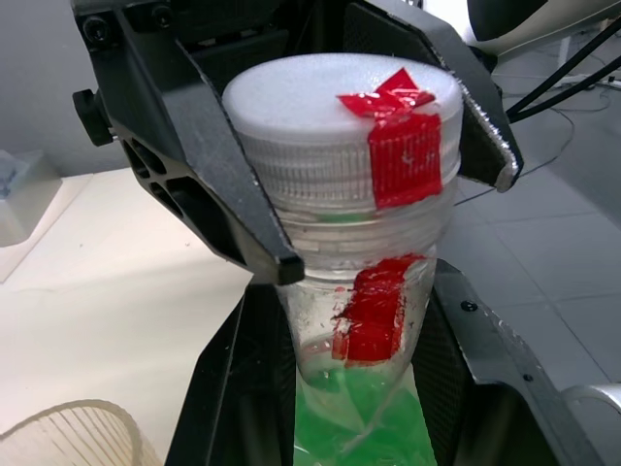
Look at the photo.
The spot at (41, 246) has a depth from the camera of 43.1 cm.
Relative to the camera, the spot at (513, 49) is deeper than the spot at (208, 52) by 13.7 cm.
The spot at (596, 19) is more remote from the camera than the spot at (329, 404) by 12.1 cm.
In the real scene, the spot at (410, 26) and the spot at (481, 111) are separated by 2.2 cm, point to point.
The distance from the camera to the spot at (410, 26) comes out to 7.0 cm.
